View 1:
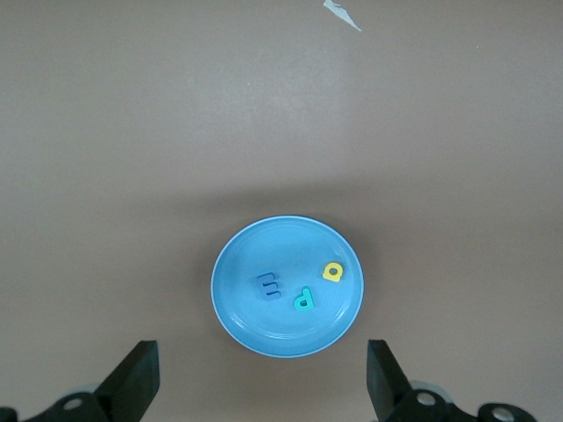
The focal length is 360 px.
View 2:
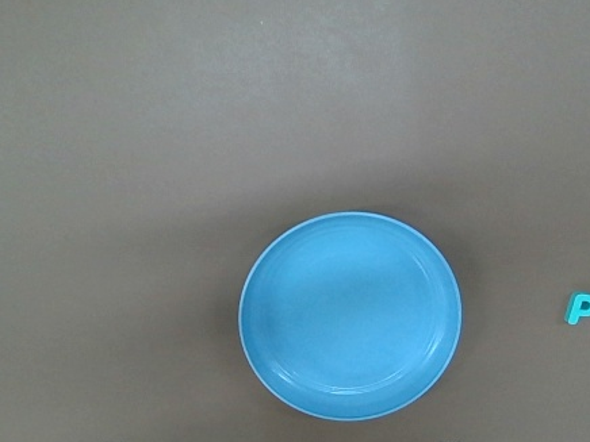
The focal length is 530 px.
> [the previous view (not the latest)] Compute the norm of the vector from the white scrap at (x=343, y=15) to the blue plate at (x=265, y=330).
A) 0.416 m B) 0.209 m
A)
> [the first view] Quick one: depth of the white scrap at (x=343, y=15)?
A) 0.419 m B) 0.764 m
A)
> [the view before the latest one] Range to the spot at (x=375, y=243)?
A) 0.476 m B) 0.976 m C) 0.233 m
A)
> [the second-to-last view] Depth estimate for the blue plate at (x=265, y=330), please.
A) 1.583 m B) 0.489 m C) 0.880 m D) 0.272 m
B)
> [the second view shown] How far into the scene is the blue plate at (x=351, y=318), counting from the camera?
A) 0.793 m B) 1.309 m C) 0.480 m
C)
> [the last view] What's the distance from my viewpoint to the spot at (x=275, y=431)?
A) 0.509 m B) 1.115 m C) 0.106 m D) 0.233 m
A)
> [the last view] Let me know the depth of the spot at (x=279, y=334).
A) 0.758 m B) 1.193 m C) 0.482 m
C)
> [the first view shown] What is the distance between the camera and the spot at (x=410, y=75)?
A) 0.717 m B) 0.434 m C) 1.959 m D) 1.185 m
B)
